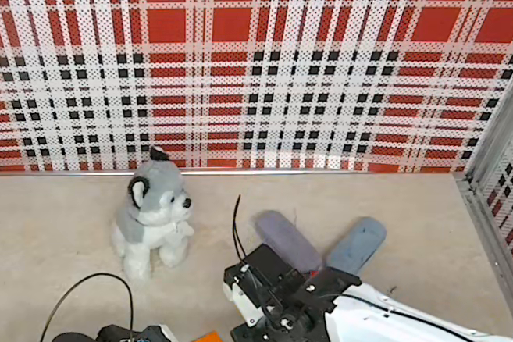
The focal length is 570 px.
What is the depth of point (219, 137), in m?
1.24
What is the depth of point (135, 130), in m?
1.21
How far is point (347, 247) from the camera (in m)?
1.07
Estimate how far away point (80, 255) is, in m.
1.11
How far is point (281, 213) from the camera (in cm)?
115.2
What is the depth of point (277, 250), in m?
1.09
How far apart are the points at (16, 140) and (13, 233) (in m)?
0.21
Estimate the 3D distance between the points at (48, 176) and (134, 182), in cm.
42.6
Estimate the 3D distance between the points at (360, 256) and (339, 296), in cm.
47.9
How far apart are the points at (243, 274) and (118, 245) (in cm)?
41.3
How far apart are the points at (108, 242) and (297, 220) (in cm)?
38.1
